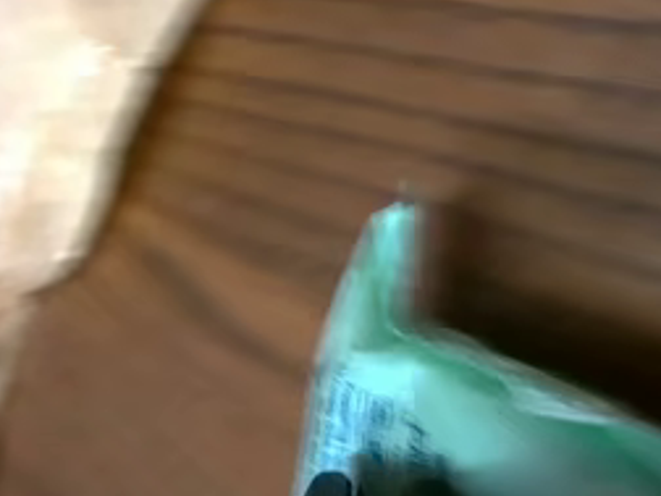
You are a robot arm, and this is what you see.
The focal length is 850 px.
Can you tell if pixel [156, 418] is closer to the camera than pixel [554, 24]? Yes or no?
no

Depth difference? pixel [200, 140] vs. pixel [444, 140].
33 mm

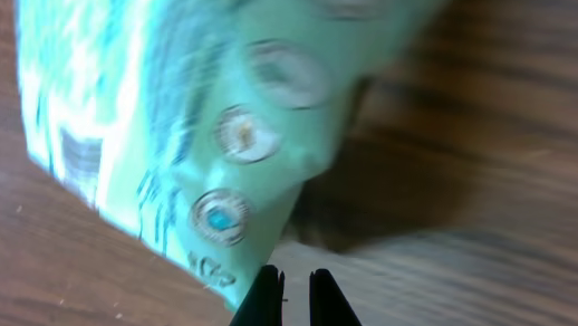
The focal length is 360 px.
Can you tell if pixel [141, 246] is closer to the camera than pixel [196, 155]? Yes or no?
no

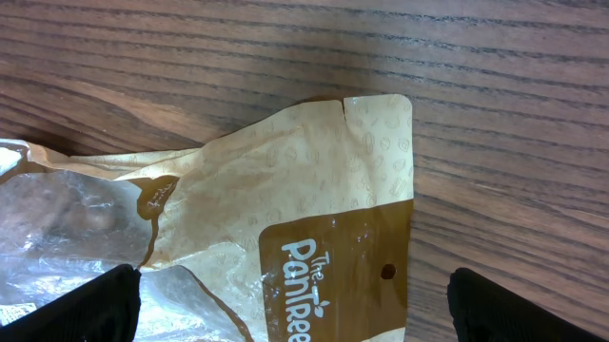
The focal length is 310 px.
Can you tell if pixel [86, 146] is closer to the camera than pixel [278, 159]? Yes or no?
no

